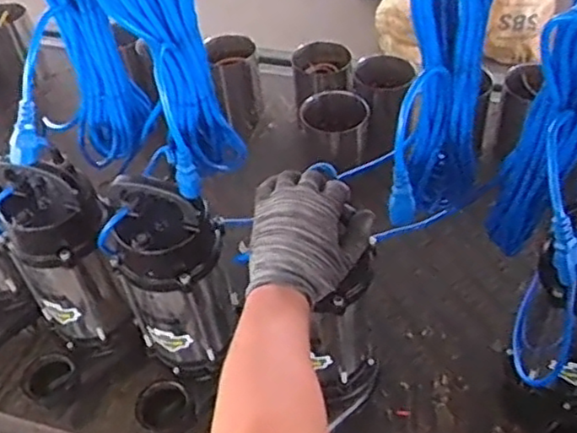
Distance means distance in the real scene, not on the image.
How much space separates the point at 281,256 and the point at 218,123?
23.6cm

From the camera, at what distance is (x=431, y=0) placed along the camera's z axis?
0.57m

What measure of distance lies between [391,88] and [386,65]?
0.196 ft

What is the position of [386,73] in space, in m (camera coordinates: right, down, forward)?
(0.192, -0.281, 1.282)

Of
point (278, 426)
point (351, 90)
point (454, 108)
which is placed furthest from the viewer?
point (351, 90)

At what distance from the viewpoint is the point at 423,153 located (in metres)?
0.74

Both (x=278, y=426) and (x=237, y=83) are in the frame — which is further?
(x=237, y=83)

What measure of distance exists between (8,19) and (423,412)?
4.128 ft

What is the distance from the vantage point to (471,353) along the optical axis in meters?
1.04

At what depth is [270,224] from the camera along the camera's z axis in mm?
696

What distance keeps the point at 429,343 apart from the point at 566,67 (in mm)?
590

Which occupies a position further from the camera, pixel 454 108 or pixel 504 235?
pixel 504 235

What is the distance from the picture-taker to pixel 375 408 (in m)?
0.96

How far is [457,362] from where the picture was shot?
3.356ft

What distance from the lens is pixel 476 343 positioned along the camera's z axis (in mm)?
1049

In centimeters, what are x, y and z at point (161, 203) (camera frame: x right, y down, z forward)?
(-15.0, -1.5, 78.7)

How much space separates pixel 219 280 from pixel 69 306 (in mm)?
210

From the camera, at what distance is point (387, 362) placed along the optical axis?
1.01 meters

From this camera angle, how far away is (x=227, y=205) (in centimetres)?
131.6

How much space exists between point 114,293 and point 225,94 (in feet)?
1.98

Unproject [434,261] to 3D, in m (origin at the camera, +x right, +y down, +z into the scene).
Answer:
(0.247, 0.075, 1.114)

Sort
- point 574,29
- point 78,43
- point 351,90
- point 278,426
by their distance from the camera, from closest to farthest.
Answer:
point 278,426, point 574,29, point 78,43, point 351,90

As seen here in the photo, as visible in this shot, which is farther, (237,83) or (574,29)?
(237,83)
